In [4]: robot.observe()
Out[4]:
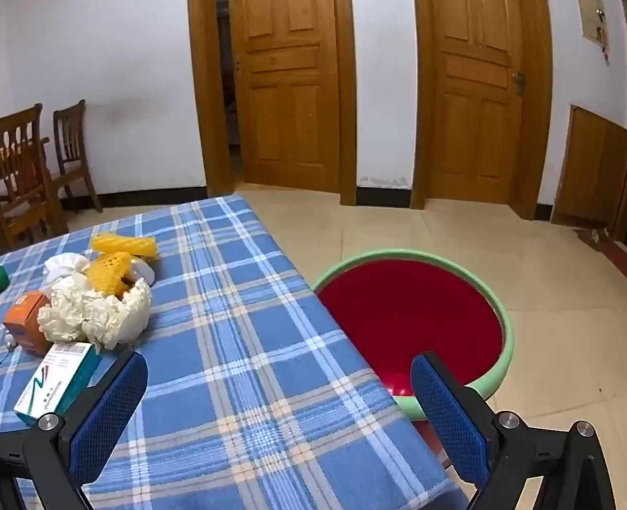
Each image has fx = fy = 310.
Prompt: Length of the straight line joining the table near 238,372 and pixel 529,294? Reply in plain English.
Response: About 141.7 centimetres, straight-line.

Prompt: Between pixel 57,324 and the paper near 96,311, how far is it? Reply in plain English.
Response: I get 4.5 centimetres.

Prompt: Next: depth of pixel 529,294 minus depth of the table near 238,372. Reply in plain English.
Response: Roughly 95.4 centimetres farther from the camera.

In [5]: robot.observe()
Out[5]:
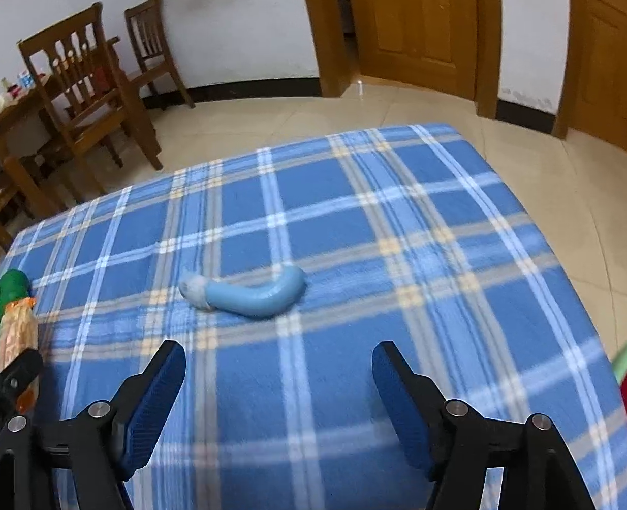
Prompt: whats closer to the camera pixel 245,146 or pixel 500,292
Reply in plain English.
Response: Pretty sure it's pixel 500,292.

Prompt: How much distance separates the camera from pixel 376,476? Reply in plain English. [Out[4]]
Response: About 15.0 centimetres from the camera.

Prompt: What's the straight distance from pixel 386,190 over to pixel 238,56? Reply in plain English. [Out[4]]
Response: They're about 142.2 centimetres apart.

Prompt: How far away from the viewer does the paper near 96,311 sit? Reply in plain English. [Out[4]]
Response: Around 21.5 centimetres.

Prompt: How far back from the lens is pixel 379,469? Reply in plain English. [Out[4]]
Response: Pixel 379,469 sits about 15.4 centimetres away.

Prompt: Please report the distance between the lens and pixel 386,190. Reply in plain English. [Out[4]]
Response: Roughly 191.9 centimetres.

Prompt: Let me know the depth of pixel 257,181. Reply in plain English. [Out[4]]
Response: The depth is 235.8 centimetres.

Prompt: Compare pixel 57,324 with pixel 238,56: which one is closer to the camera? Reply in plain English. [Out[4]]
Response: I'd say pixel 57,324.

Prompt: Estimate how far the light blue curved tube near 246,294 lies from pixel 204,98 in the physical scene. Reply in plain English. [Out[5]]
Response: Approximately 227.6 centimetres.

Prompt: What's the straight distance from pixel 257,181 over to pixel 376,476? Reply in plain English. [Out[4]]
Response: Estimated: 236.2 centimetres.

